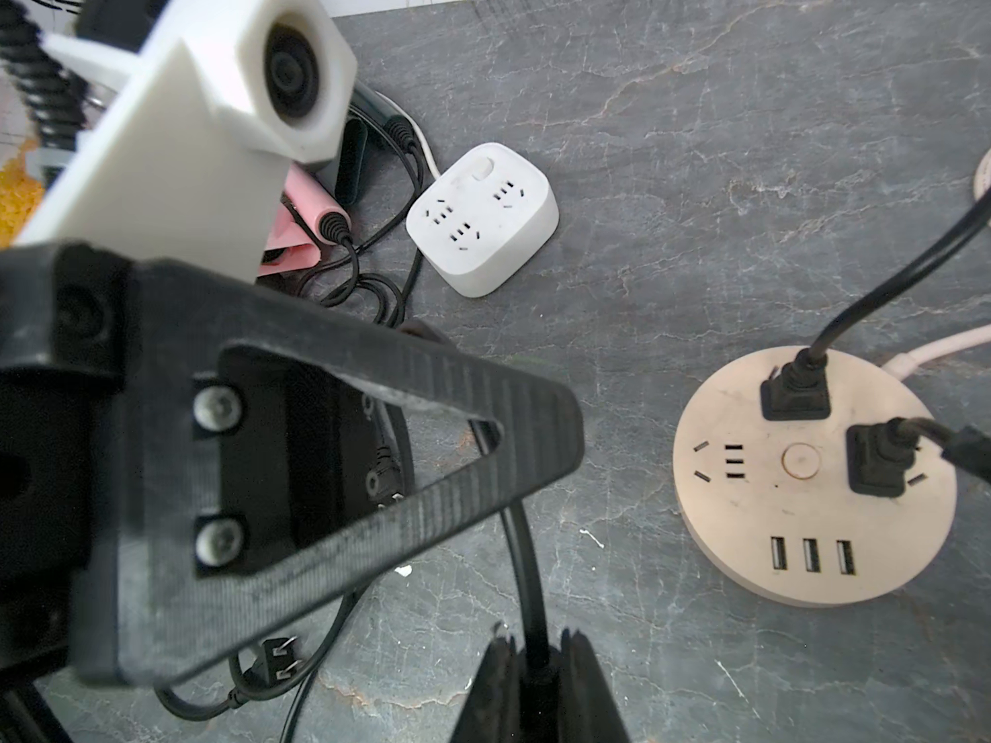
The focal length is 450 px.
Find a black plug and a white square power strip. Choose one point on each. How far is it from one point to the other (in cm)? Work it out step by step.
Black plug: pixel (795, 390), depth ~ 18.9 cm
White square power strip: pixel (482, 220), depth ~ 31.9 cm
Gap across the image ~ 18.8 cm
Depth gap = 31.9 - 18.9 = 13.0 cm
Total distance = sqrt(gap across the image**2 + depth gap**2) = sqrt(18.8**2 + 13.0**2) = 22.9 cm
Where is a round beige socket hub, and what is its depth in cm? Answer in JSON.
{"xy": [813, 544], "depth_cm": 18.6}
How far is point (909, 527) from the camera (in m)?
0.18
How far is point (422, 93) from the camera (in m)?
0.46
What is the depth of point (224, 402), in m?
0.08
